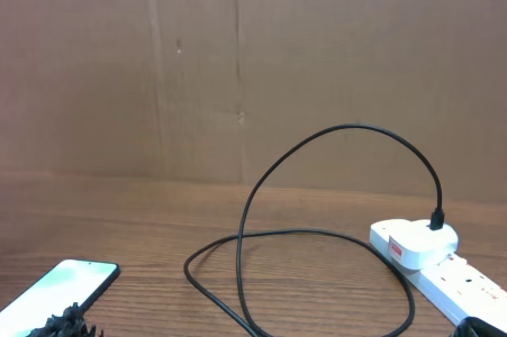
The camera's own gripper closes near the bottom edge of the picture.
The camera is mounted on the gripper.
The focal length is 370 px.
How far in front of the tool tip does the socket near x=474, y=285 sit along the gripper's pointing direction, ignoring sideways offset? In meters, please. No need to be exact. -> ~0.22 meters
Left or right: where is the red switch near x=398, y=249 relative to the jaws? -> Right
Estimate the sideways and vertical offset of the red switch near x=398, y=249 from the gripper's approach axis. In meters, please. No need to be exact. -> 0.12 meters to the right, then 0.14 meters down
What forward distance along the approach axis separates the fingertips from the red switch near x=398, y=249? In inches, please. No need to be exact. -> ~10 inches
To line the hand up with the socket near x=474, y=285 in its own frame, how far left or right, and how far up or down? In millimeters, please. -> 190 millimeters to the right, then 154 millimeters down
